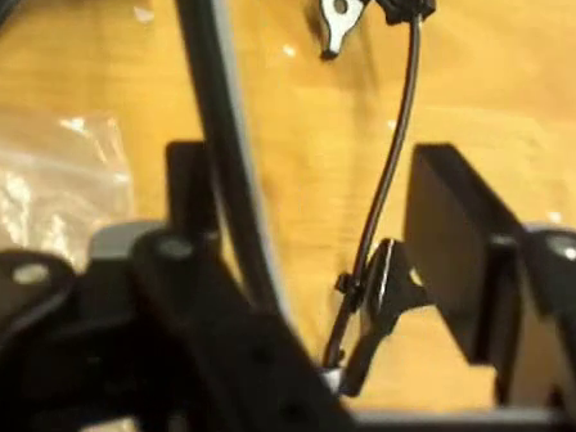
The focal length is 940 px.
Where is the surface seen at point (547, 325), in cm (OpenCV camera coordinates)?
(2.9, 1.2, 11.4)

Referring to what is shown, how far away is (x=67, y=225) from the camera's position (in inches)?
11.32

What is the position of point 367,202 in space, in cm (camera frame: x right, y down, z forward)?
(2.8, -0.5, 35.7)

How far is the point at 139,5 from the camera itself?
0.342 metres

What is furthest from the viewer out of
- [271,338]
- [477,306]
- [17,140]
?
[17,140]

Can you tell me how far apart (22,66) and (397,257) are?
0.143 meters

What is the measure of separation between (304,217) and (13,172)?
0.105m

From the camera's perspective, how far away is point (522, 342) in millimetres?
133

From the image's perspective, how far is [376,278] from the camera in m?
0.325

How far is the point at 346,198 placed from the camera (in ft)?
1.154

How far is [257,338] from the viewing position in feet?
0.331

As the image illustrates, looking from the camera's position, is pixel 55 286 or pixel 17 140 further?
pixel 17 140

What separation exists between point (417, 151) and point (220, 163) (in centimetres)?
3.8

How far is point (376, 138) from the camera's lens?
37.3 cm

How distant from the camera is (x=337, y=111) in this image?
0.369m

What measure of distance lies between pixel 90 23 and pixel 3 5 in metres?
0.038

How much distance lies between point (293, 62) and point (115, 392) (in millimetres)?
262

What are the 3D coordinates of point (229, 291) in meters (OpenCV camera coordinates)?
(-0.007, 0.009, 0.116)

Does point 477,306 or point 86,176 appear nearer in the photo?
point 477,306

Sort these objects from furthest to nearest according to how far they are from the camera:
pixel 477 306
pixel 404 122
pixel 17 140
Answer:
pixel 404 122 > pixel 17 140 > pixel 477 306

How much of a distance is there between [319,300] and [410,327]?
0.035 meters

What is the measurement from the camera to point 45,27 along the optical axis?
0.317 metres

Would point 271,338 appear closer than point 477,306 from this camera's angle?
Yes
